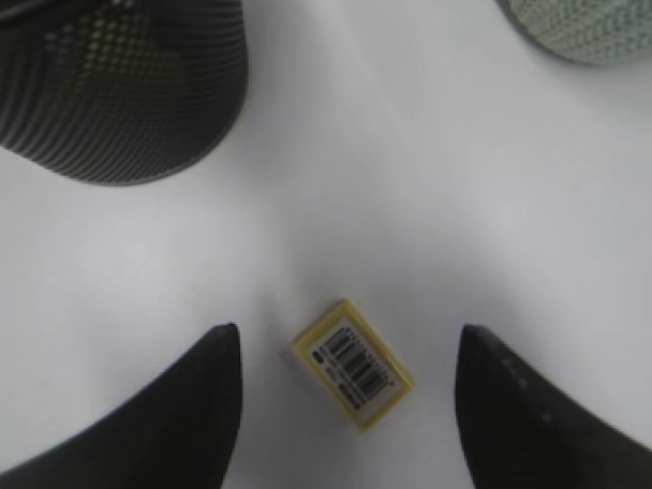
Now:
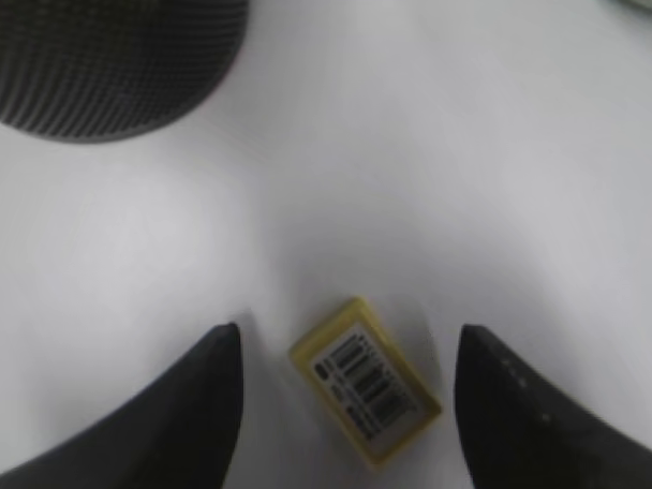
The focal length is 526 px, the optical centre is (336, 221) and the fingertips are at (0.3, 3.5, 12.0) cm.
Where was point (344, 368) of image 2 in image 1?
[335, 354]
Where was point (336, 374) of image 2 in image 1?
[329, 359]
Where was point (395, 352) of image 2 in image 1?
[376, 339]
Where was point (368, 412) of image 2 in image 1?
[355, 388]
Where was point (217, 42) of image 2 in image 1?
[225, 101]
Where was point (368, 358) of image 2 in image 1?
[354, 345]
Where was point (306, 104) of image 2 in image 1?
[299, 143]
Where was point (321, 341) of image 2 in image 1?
[316, 333]
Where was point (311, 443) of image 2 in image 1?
[310, 414]
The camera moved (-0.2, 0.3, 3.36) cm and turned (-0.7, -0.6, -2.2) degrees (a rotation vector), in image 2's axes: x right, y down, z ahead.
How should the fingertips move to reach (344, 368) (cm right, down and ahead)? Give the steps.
Same point in image 1: (335, 354)
Lens distortion: small
With the camera's turn undone = (335, 354) rotated by (0.7, 0.6, 2.2) degrees = (336, 347)
Disparity in y = 347 - 368 = -21 px
Pixels from centre = 347 - 221 = 126 px
Depth = (focal length * move down - pixels from centre * move ahead) / disparity = (526 * 0.3 - 126 * 3.36) / (-21) = (157.8 - 423.36) / (-21) = -265.56 / (-21) = 12.6 cm
Right of the camera = (x - centre x) * depth / focal length = (344 - 336) * 12.6 / 526 = 0.2 cm
Down from the camera = (y - centre y) * depth / focal length = (368 - 221) * 12.6 / 526 = 3.5 cm
Offset = (right, down, depth) - fingertips = (0.2, 3.5, 12.6) - (0.3, 3.5, 12.0) = (-0.1, 0.0, 0.6) cm
Between the fingers? maybe
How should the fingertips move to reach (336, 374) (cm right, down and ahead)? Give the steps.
Same point in image 1: (329, 359)
Lens distortion: small
With the camera's turn undone = (329, 359) rotated by (0.7, 0.6, 2.2) degrees = (329, 352)
Disparity in y = 352 - 374 = -22 px
Pixels from centre = 352 - 221 = 131 px
Depth = (focal length * move down - pixels from centre * move ahead) / disparity = (526 * 0.3 - 131 * 3.36) / (-22) = (157.8 - 440.16) / (-22) = -282.36 / (-22) = 12.8 cm
Right of the camera = (x - centre x) * depth / focal length = (336 - 336) * 12.8 / 526 = 0.0 cm
Down from the camera = (y - centre y) * depth / focal length = (374 - 221) * 12.8 / 526 = 3.7 cm
Offset = (right, down, depth) - fingertips = (0.0, 3.7, 12.8) - (0.3, 3.5, 12.0) = (-0.3, 0.2, 0.8) cm
Between the fingers? maybe
